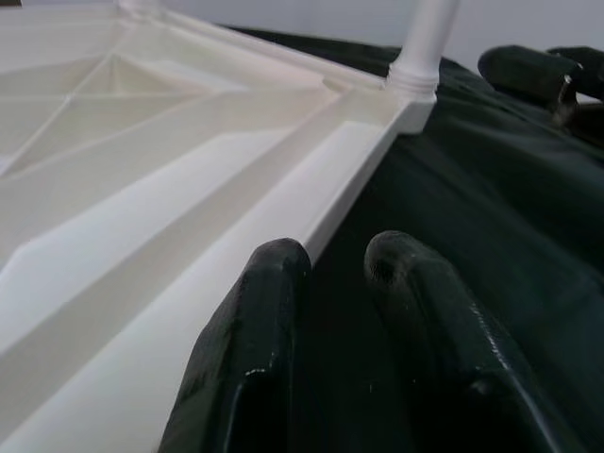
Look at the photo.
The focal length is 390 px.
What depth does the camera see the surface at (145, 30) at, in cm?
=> 36.3 centimetres
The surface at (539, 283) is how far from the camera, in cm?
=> 22.5 centimetres
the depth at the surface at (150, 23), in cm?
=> 36.7 centimetres
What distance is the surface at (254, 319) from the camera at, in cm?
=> 6.3 centimetres
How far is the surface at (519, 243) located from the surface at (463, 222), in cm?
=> 3.9 centimetres
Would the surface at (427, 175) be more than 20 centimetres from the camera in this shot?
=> yes
